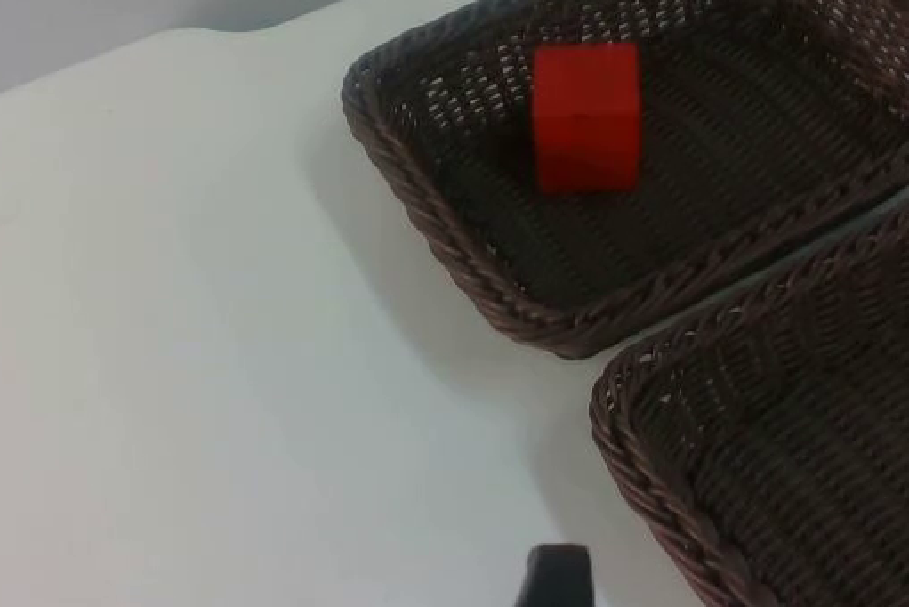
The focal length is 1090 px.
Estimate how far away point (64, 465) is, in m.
0.481
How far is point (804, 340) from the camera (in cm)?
46.8
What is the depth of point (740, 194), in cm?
53.3
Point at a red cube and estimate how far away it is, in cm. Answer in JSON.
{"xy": [587, 84], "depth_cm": 50.3}
